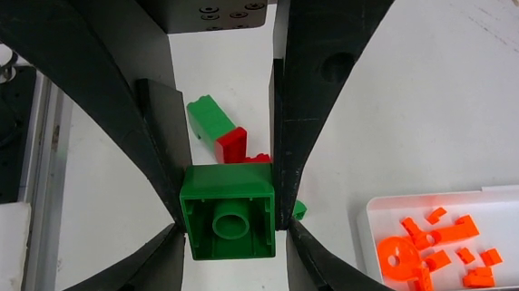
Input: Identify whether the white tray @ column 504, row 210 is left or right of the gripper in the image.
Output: right
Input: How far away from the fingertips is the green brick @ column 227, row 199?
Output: approx. 2.0cm
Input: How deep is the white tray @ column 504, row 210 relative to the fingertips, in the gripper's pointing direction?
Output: approx. 15.9cm
